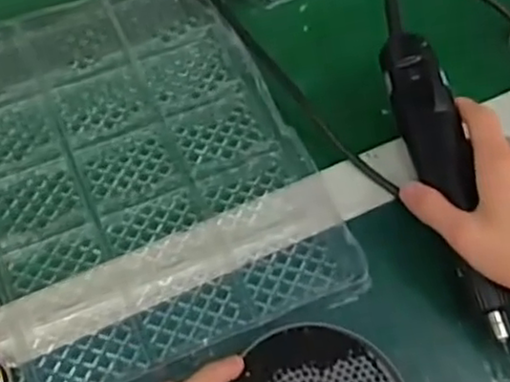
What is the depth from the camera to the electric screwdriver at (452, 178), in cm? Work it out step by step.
Edges: (395, 32), (509, 339)
Physical span across the view ≈ 22.1 cm
Span in the image = √((509 − 395)² + (339 − 32)²) = 327 px
Focal length ≈ 670 px
Distance = focal length × physical span ÷ span in the image = 670 × 22.1 ÷ 327 = 45.3 cm
